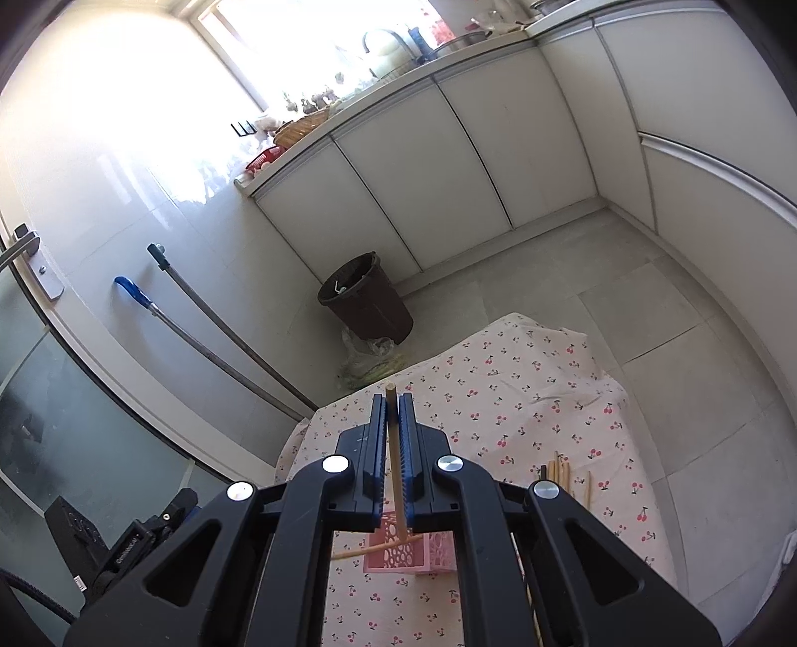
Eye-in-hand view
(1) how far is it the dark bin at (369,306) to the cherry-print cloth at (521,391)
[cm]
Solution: about 67.5 cm
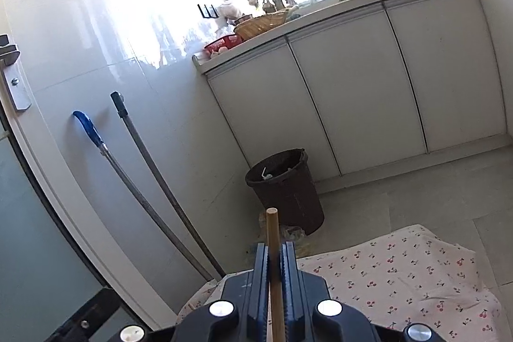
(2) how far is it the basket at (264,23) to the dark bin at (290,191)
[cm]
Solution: about 72.1 cm
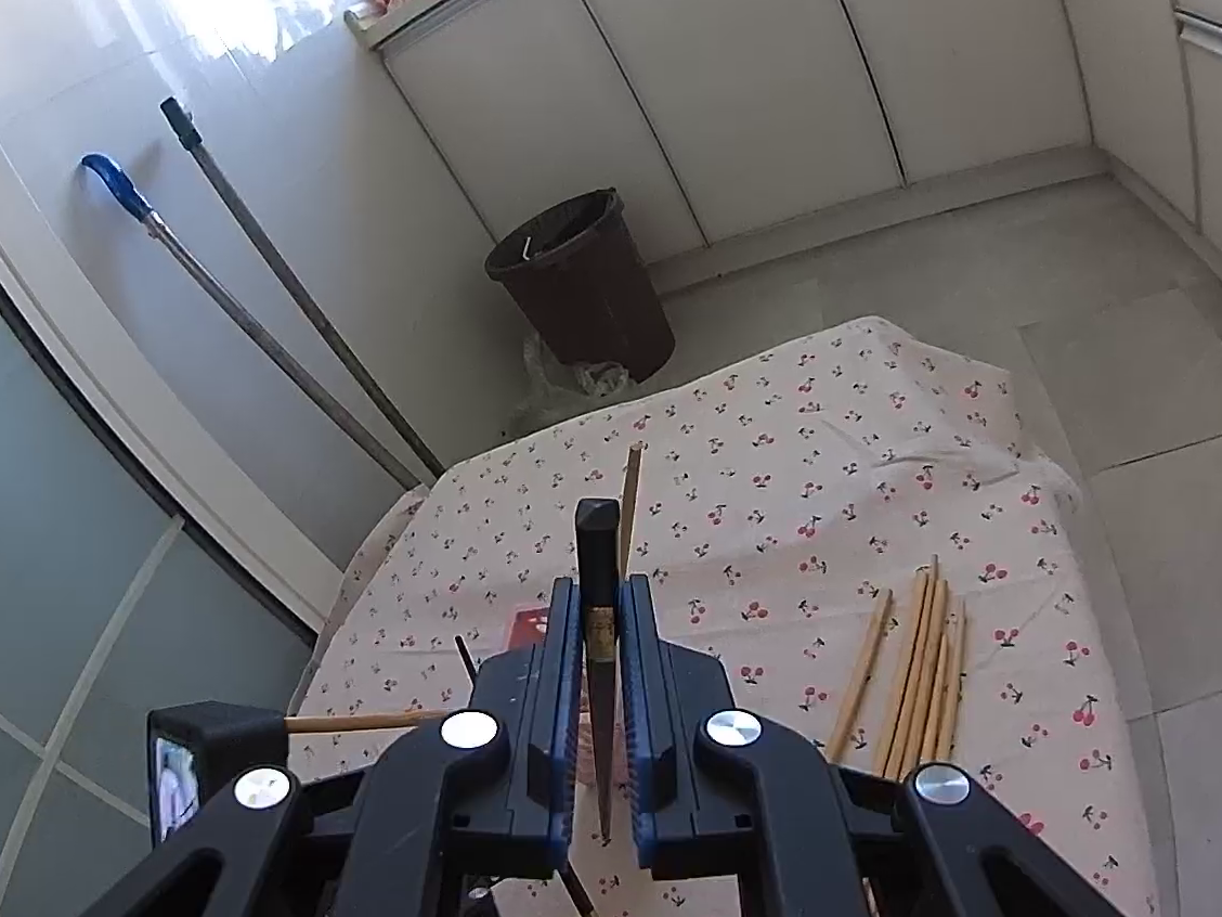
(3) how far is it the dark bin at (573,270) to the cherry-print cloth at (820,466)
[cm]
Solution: about 65.8 cm
